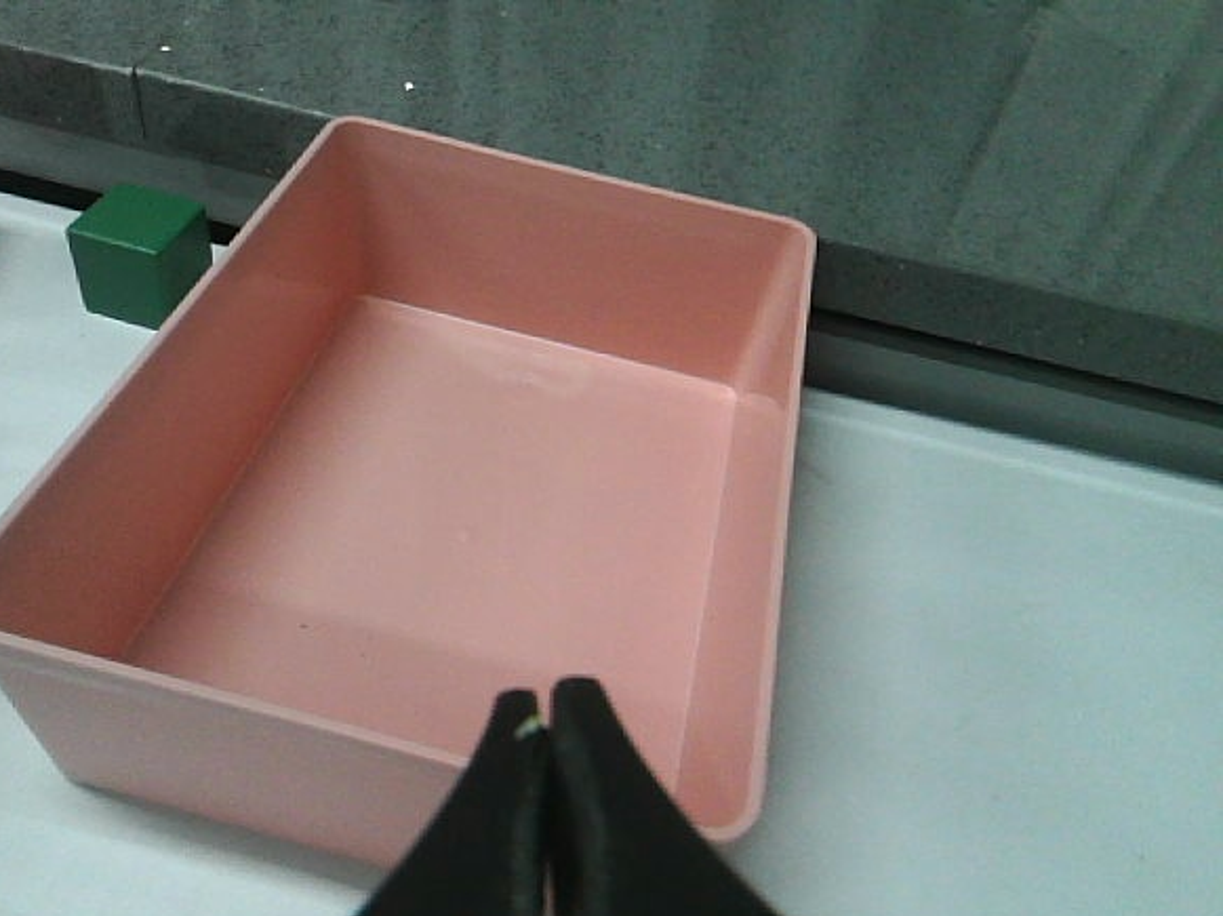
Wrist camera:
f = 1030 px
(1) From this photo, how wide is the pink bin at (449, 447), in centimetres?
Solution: Looks like 23.8 centimetres.
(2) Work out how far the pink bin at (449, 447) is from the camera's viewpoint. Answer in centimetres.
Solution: That's 49.0 centimetres.
